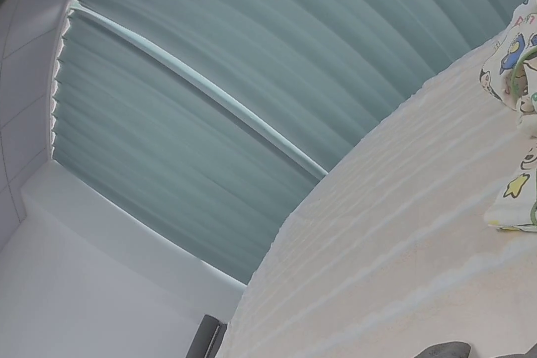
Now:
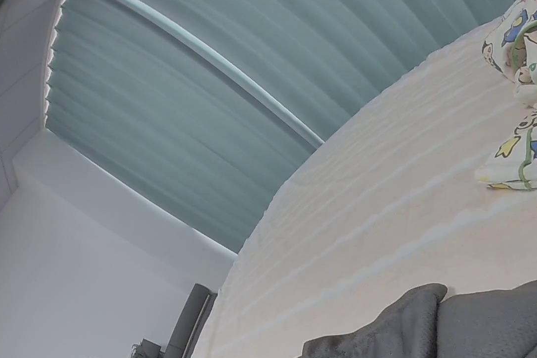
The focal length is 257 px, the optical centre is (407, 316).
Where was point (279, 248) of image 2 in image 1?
[287, 285]
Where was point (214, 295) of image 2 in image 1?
[224, 326]
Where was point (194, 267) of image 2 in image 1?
[203, 298]
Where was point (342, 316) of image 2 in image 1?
out of view
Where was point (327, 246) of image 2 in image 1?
[335, 287]
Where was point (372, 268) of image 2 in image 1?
[383, 315]
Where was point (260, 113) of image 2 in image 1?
[264, 147]
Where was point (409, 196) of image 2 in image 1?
[416, 237]
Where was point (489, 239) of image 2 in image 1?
[503, 288]
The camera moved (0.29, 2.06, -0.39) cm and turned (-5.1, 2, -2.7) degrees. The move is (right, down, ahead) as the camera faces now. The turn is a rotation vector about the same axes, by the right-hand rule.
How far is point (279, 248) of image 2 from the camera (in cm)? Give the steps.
In image 1: (287, 285)
Lens distortion: too large to triangulate
Depth ≈ 52.9 cm
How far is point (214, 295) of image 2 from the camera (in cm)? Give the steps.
In image 1: (224, 326)
Lens distortion: too large to triangulate
Depth ≈ 199.6 cm
